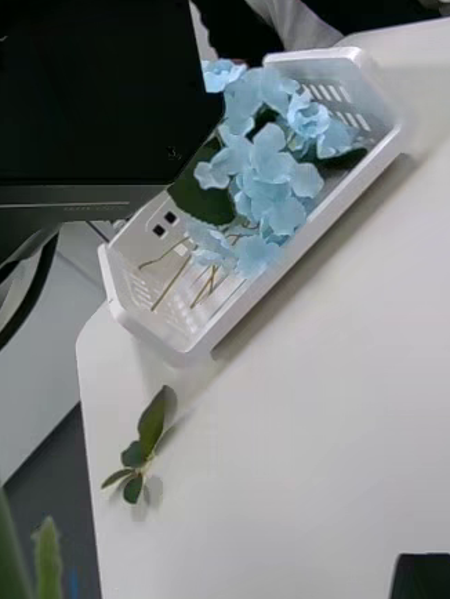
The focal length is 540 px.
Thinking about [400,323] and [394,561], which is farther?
[400,323]

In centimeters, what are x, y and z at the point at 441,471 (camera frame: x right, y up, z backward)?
(13.3, -10.7, -34.6)

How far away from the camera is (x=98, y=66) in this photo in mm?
94

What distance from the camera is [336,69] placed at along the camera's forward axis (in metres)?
0.59

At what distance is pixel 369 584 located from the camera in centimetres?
33.3

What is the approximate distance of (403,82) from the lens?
2.296ft

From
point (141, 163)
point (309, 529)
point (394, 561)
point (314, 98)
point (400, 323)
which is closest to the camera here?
point (141, 163)

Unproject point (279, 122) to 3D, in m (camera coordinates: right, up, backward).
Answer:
(0.064, 0.210, -0.650)

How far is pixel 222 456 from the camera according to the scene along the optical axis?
1.644 feet

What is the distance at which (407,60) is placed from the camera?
72.8 centimetres

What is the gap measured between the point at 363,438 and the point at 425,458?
0.172ft

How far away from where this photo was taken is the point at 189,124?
104 mm

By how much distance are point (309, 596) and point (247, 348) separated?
0.875 feet

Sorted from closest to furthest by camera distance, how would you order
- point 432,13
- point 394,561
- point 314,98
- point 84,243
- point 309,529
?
point 394,561 → point 309,529 → point 314,98 → point 432,13 → point 84,243

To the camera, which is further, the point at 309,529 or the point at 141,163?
the point at 309,529

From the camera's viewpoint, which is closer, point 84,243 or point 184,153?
point 184,153

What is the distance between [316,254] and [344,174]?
11.1 centimetres

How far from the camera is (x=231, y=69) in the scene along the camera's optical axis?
62.6 centimetres

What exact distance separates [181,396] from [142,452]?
74mm

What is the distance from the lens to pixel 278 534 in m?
0.40

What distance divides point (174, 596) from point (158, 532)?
0.233 feet

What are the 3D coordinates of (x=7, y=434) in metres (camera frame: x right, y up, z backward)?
(-1.079, -0.669, -2.605)

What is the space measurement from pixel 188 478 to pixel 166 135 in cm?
46.2
